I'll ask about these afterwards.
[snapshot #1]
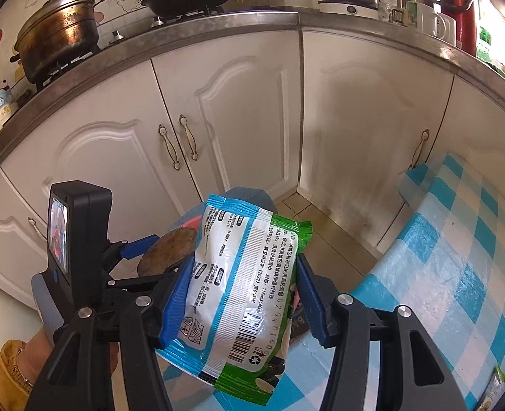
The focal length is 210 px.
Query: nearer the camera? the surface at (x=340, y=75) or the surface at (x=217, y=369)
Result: the surface at (x=217, y=369)
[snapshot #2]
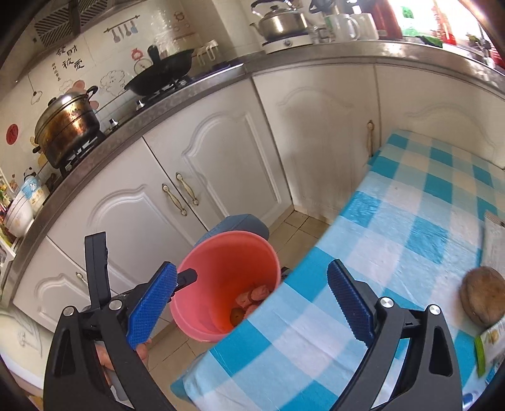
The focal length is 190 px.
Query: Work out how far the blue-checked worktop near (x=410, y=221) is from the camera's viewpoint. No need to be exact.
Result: 7 inches
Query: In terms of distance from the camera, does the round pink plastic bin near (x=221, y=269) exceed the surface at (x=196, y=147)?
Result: nope
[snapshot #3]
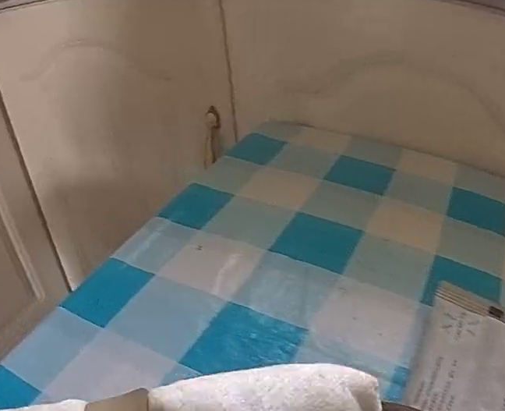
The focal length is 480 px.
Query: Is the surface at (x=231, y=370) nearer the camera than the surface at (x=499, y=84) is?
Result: yep
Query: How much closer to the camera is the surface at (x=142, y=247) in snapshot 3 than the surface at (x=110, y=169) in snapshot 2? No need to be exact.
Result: 2 inches
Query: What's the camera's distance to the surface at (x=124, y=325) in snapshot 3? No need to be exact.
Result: 11 inches
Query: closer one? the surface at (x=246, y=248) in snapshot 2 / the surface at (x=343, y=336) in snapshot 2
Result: the surface at (x=343, y=336) in snapshot 2
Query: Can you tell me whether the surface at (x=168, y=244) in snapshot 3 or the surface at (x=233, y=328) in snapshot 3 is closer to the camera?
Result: the surface at (x=233, y=328) in snapshot 3
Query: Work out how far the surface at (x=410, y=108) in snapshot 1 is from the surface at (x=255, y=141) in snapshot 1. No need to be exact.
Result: 17 inches
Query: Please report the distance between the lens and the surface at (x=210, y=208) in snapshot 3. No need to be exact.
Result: 15 inches
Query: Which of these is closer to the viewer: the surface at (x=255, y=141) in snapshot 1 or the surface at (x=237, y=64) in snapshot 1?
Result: the surface at (x=237, y=64) in snapshot 1
